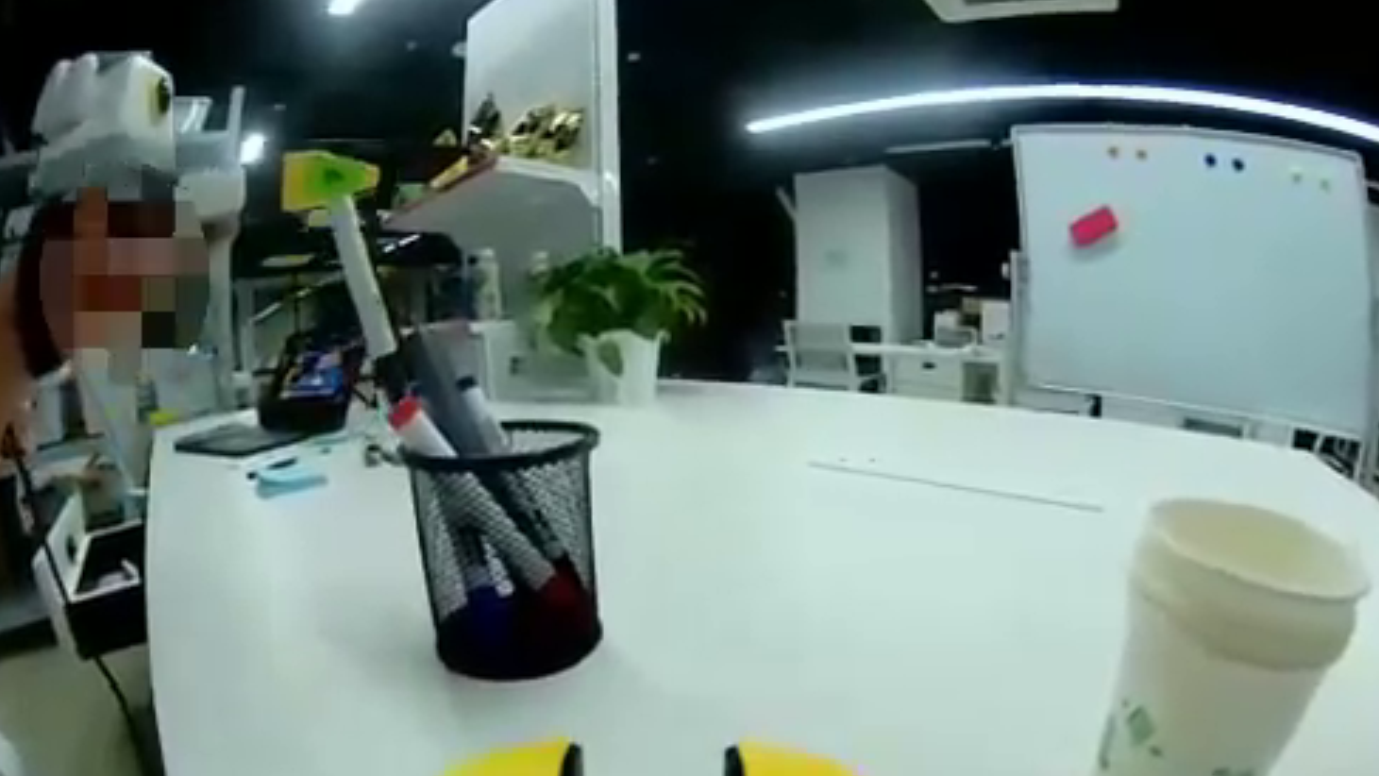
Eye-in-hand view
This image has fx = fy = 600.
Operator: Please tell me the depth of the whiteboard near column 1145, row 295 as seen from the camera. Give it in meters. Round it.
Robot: It's about 0.88m away.
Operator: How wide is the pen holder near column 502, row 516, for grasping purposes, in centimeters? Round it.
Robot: 7cm
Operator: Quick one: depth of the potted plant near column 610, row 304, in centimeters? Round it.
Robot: I'd estimate 105cm.
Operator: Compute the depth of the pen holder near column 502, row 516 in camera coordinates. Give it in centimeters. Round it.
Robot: I'd estimate 22cm.
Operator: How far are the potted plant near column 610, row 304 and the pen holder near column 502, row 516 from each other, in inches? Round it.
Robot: Straight line: 35in.
